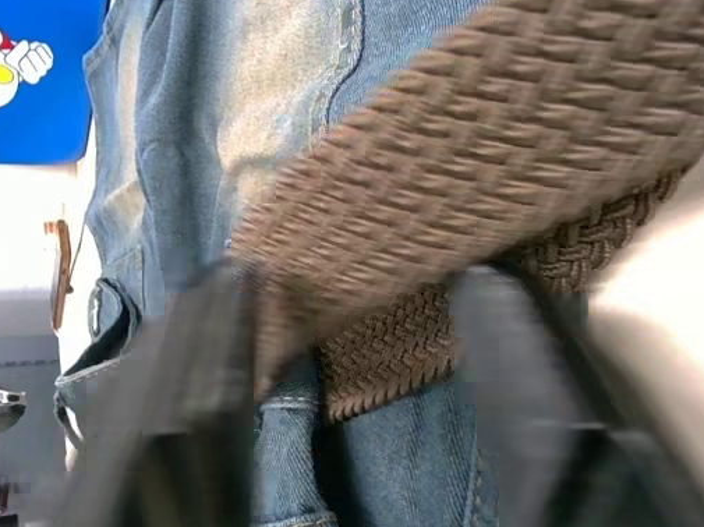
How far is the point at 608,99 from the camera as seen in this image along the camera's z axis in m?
0.070

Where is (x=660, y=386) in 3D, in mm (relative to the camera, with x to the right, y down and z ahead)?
(50, 20, 91)

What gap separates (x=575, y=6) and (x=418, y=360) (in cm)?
7.2

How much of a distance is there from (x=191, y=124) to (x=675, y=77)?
24.7cm

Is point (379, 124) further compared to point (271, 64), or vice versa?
point (271, 64)

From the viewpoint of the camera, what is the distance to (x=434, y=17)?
14.0 cm

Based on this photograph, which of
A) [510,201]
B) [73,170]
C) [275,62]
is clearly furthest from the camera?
[73,170]

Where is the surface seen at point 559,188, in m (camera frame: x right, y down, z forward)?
(0.029, -0.010, 0.078)

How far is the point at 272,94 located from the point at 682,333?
0.572 ft

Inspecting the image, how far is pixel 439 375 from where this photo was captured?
0.372 ft

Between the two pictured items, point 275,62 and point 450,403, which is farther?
point 275,62

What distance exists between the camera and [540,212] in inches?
3.17

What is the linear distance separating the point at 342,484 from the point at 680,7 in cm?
11.9

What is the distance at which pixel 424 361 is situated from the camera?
0.379 ft

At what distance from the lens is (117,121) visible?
17.97 inches

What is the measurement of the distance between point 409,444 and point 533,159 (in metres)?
0.076

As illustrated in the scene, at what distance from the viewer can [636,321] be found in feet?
0.296

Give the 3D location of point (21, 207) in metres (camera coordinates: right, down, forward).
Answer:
(-0.482, -0.082, 0.767)

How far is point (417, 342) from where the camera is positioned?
0.374 ft

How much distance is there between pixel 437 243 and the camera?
0.283 feet

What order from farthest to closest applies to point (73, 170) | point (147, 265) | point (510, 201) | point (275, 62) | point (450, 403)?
point (73, 170)
point (147, 265)
point (275, 62)
point (450, 403)
point (510, 201)

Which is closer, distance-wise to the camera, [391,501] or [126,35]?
[391,501]
